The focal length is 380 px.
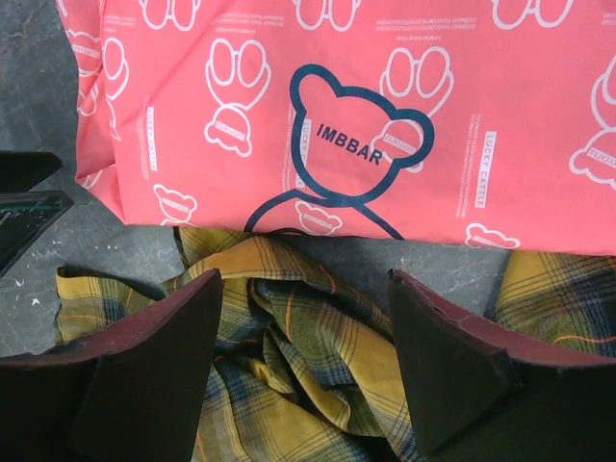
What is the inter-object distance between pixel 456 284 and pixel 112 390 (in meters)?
0.253

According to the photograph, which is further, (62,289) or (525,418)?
(62,289)

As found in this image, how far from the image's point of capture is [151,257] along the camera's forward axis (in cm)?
33.0

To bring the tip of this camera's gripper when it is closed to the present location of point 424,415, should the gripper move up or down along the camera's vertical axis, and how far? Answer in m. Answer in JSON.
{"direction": "down", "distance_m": 0.033}

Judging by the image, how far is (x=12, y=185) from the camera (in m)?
0.296

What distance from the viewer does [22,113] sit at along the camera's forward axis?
322mm

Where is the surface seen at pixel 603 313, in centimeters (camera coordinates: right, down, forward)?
(17.2, 4.7, 21.6)

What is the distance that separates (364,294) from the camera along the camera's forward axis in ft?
0.953

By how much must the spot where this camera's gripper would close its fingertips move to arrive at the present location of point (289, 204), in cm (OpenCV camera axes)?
(-1.1, -3.5, 10.1)

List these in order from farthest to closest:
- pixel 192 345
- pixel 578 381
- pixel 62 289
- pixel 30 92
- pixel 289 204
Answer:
pixel 62 289 > pixel 30 92 > pixel 289 204 > pixel 192 345 > pixel 578 381

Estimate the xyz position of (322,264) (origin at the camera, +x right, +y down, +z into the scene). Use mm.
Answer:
(12, 25, 293)

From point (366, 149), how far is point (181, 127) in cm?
11.6

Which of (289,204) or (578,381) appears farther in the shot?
(289,204)

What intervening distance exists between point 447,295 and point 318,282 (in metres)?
0.103

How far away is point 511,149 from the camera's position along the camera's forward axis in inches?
7.94

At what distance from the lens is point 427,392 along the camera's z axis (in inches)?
3.93

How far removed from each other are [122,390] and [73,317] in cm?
35.5

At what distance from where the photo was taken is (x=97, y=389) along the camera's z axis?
0.200 feet

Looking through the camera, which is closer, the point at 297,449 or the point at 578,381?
the point at 578,381

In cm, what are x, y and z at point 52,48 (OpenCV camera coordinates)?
(-20.6, -14.8, 29.9)

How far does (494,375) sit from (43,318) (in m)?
0.442

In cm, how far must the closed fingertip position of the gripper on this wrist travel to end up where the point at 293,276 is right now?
9.0

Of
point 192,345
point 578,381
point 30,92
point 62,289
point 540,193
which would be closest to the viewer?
point 578,381

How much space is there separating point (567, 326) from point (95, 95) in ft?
1.096

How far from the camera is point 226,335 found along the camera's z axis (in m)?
0.274

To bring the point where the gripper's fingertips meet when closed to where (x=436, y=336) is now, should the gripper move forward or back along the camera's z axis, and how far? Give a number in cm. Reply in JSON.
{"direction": "back", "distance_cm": 5.7}

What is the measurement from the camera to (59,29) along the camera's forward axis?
29.4 cm
